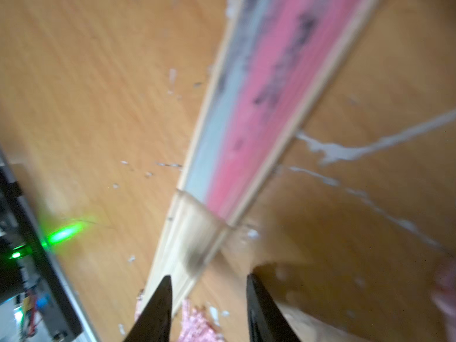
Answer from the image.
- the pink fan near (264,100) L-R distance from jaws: Right: 0.9 inches.
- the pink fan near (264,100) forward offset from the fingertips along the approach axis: 0.8 inches.
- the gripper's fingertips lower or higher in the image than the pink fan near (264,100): Lower.
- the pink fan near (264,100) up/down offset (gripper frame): Up: 3.0 inches.
